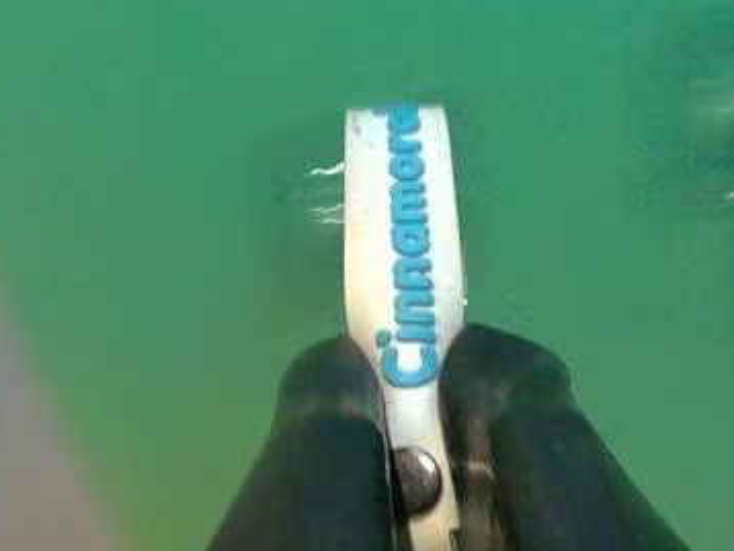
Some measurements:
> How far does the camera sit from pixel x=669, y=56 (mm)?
186 mm.
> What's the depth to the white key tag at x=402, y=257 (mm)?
103 mm.
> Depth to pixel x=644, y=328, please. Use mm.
222 mm.
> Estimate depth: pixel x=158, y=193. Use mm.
183 mm.
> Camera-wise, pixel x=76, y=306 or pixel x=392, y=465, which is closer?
Pixel x=392, y=465.
